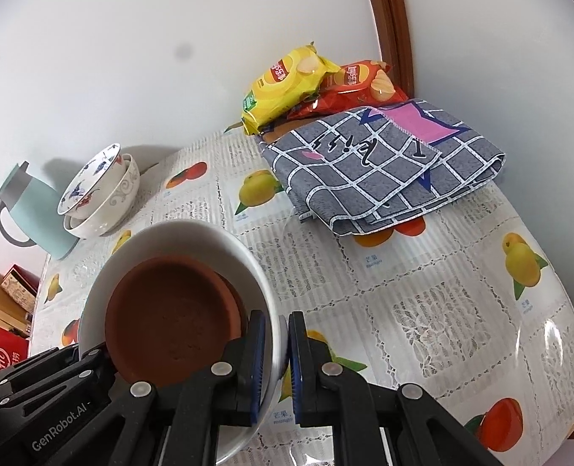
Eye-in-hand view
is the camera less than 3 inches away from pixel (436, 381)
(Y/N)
N
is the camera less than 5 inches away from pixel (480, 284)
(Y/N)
N
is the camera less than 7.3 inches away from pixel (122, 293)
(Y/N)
Y
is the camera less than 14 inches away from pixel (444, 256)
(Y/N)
Y
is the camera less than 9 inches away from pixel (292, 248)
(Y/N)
N
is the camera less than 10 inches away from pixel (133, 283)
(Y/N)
Y
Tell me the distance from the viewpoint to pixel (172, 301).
roughly 4.8 inches
